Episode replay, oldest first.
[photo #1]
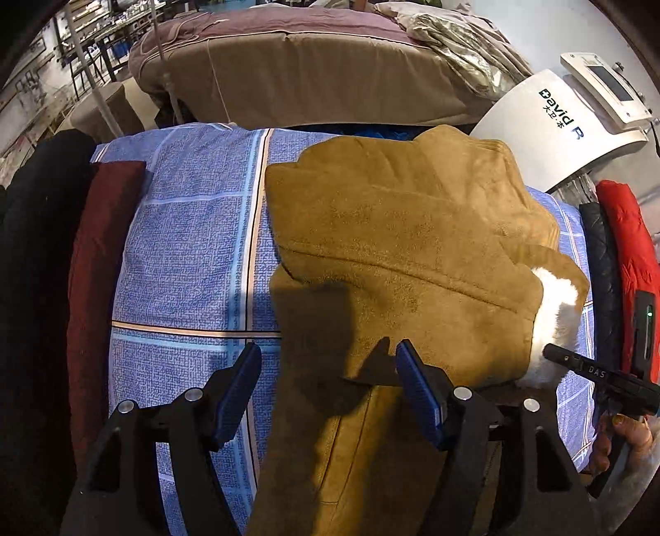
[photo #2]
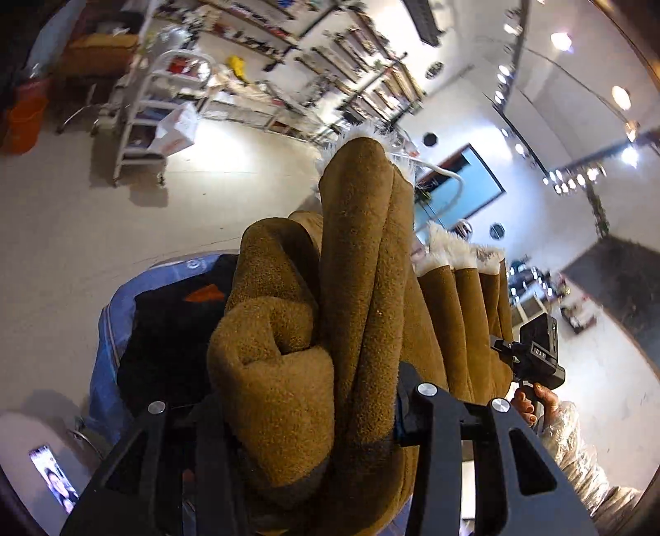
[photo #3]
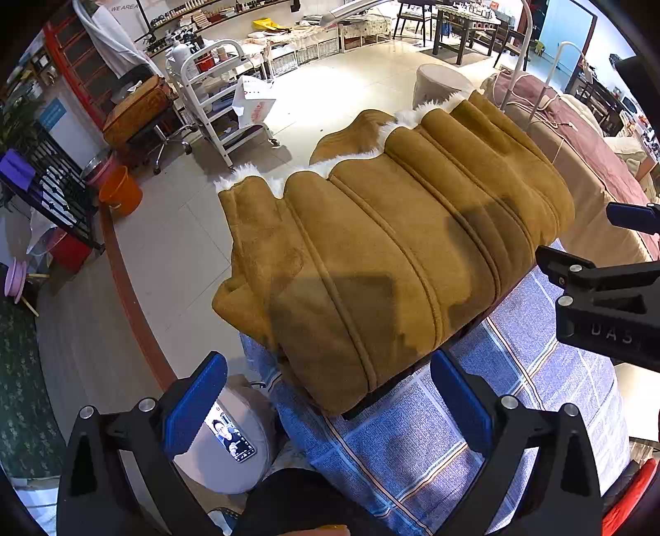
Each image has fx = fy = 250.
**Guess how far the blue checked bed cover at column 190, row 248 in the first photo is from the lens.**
Roughly 9.6 inches.

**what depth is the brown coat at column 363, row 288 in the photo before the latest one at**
Roughly 3.3 inches.

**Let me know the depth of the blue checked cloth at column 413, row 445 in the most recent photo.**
Roughly 13.3 inches.

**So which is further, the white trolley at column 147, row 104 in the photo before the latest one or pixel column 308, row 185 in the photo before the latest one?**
Pixel column 308, row 185 in the photo before the latest one.

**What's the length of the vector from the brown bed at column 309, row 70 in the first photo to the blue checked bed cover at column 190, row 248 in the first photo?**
Roughly 34.8 inches.

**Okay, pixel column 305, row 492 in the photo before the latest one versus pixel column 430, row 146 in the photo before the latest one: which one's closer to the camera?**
Pixel column 305, row 492 in the photo before the latest one.

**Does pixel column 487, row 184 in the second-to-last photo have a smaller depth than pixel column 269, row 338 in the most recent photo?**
No.

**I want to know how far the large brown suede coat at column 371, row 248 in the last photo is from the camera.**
Roughly 8.3 inches.

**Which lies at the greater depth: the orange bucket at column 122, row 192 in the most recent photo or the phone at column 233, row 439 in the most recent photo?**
The orange bucket.

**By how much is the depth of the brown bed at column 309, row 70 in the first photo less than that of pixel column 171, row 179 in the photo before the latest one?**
23.9 inches.

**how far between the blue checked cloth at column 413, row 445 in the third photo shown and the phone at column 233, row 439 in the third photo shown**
Roughly 15.6 inches.

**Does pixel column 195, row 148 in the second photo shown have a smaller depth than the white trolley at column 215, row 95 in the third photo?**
No.

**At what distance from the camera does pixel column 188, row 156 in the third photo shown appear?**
Roughly 64.2 inches.

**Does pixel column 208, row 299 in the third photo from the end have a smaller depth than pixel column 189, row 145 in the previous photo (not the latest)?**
Yes.

